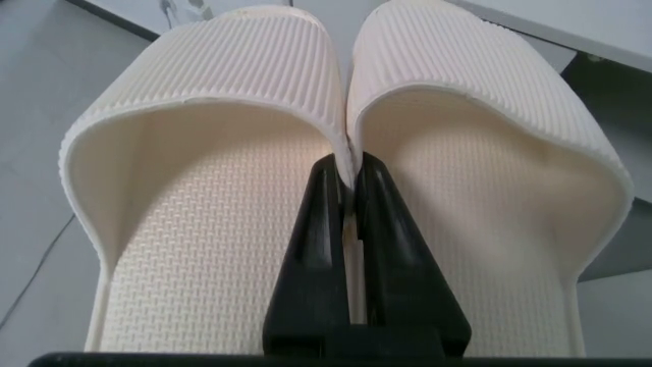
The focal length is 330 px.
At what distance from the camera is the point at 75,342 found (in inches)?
33.58

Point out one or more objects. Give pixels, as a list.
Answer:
- cream slippers [204,204]
